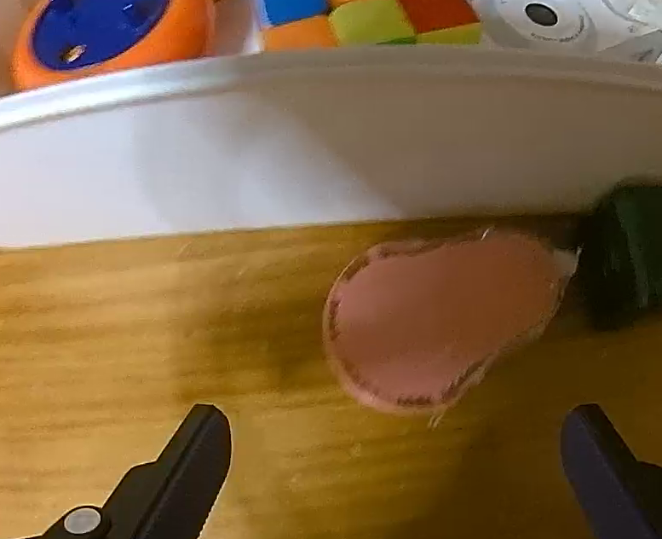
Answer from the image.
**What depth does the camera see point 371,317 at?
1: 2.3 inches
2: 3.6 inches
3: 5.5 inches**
3

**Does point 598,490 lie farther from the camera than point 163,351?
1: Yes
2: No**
2

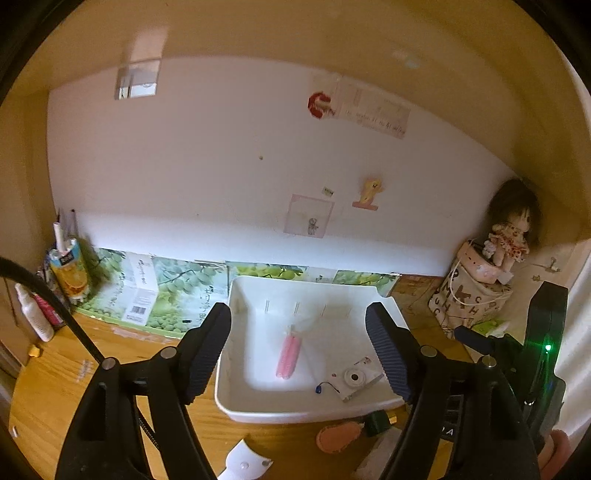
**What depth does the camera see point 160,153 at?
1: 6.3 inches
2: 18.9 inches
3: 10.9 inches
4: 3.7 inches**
3

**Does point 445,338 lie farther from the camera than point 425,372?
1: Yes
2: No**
1

